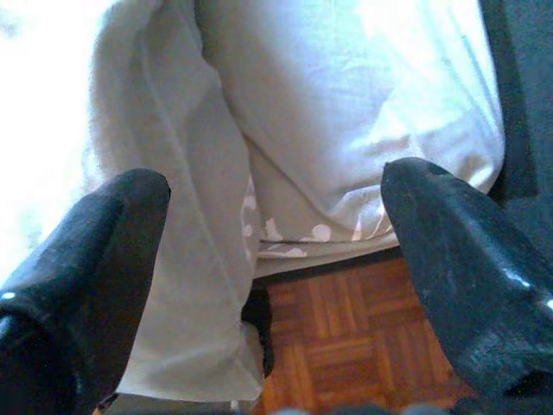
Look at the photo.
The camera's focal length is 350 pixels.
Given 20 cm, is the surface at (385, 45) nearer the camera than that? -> No
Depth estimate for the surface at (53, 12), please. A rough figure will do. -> From the viewpoint of this photo, the surface at (53, 12) is 13 cm away.
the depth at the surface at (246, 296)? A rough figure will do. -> The photo places the surface at (246, 296) at a depth of 21 cm.
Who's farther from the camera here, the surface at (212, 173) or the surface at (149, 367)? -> Of the surface at (212, 173) and the surface at (149, 367), the one with the larger depth is the surface at (212, 173).
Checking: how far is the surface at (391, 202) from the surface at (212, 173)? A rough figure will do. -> The segment joining the surface at (391, 202) and the surface at (212, 173) has a length of 12 cm.
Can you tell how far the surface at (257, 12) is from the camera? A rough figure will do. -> The distance from the camera to the surface at (257, 12) is 27 cm.
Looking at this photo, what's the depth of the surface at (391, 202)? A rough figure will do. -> The photo places the surface at (391, 202) at a depth of 10 cm.
